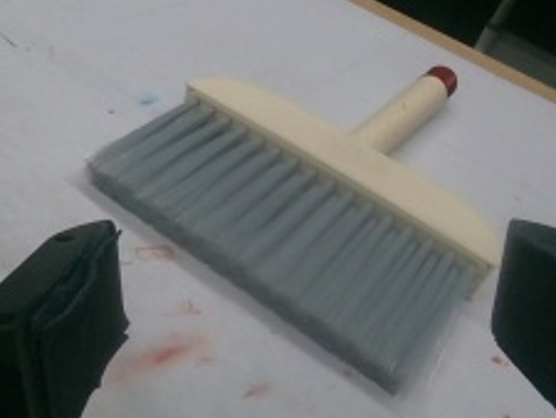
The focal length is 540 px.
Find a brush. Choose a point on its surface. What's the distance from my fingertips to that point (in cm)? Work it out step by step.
Where the fingertips would meet: at (308, 278), depth ≈ 11.2 cm
Brush: at (324, 204), depth ≈ 22.4 cm
Forward = object depth − fingertip depth = 22.4 − 11.2 = 11.2 cm
Right of the fingertips ≈ 1.6 cm
Down from the fingertips ≈ -2.3 cm
Straight-line distance = √(forward² + right² + down²) = √(11.2² + 1.6² + (-2.3)²) = 11.5 cm
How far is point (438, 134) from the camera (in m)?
0.329
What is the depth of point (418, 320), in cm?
19.6
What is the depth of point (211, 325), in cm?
18.4
